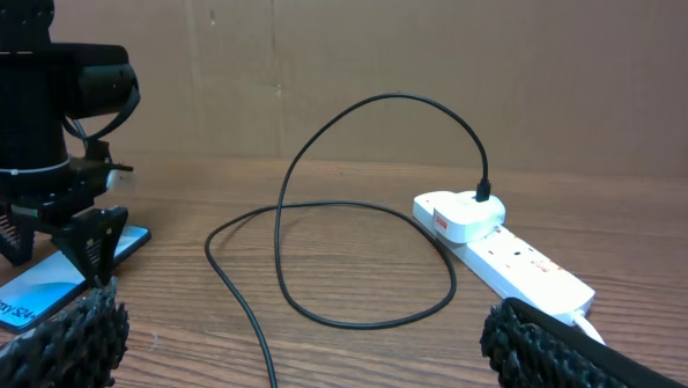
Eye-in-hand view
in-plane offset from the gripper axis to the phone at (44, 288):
left by 25.9 cm, down by 17.2 cm
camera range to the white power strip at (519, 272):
33.1 cm
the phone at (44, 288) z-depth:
35.4 cm
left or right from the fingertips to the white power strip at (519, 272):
right
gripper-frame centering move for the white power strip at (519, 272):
right by 18.1 cm, down by 14.3 cm
